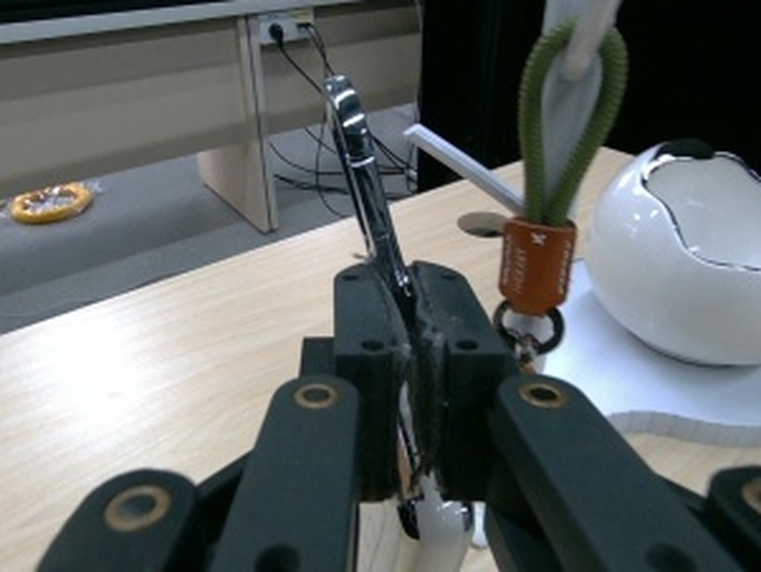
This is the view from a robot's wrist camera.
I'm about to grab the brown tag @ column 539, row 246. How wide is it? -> It measures about 0.9 inches.
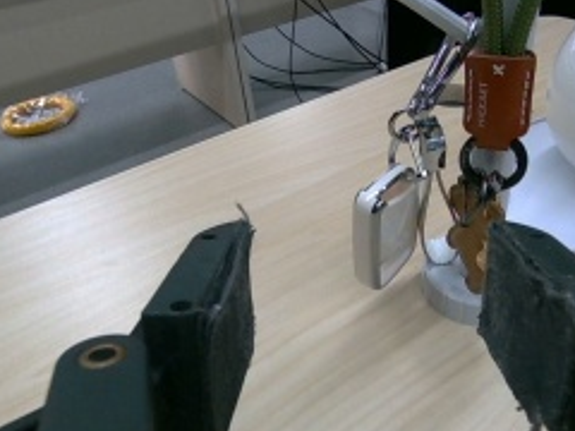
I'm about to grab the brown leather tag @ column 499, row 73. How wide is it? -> It measures about 0.9 inches.
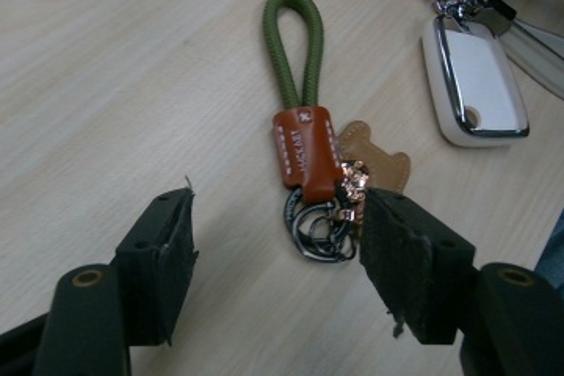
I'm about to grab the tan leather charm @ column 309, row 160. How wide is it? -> It measures about 1.0 inches.
